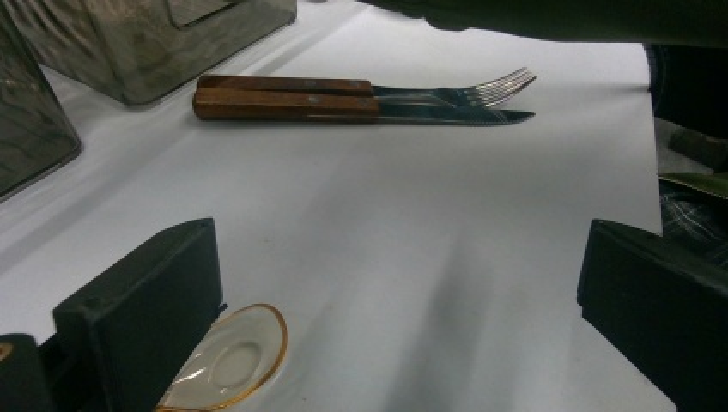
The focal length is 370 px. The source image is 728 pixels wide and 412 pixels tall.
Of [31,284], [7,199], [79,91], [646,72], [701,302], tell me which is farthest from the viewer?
[646,72]

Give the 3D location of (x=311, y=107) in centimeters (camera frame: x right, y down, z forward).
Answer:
(-2.9, -5.4, 20.2)

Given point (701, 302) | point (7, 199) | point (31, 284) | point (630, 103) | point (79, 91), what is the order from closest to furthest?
point (701, 302)
point (31, 284)
point (7, 199)
point (79, 91)
point (630, 103)

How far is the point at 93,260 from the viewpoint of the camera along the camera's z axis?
142mm

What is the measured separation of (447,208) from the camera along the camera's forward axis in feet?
0.603

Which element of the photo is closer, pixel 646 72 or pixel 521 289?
pixel 521 289

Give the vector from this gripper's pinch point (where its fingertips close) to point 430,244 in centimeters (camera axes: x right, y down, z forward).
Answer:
(2.0, 1.0, 5.5)

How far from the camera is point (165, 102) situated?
0.673 feet

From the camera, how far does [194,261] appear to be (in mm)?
77

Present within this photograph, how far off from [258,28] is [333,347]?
8.41 inches

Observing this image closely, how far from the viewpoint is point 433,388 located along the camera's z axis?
0.129 metres

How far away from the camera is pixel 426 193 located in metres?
0.188

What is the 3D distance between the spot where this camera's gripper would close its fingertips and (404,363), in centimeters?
5.3

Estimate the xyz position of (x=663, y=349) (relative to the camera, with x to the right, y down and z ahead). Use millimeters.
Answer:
(53, 26, 66)

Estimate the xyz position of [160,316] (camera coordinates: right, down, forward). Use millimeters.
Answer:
(-37, 20, 67)

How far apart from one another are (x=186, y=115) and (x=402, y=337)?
0.525ft

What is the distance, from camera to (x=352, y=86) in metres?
0.220

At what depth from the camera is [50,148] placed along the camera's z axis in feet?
0.528

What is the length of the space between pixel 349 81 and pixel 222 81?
0.072 metres

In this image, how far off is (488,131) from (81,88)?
0.767ft

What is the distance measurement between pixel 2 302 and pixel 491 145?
0.758 ft

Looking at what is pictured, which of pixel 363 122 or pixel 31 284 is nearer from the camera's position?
pixel 31 284

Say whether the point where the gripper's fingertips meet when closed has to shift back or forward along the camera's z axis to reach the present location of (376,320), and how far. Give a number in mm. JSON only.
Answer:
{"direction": "forward", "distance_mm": 29}

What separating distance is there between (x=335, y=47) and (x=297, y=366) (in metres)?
0.221

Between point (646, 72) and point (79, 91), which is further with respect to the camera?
point (646, 72)

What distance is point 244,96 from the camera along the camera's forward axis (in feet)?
0.647

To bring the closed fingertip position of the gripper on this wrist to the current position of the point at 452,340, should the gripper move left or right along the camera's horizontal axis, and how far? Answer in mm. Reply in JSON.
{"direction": "right", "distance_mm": 24}
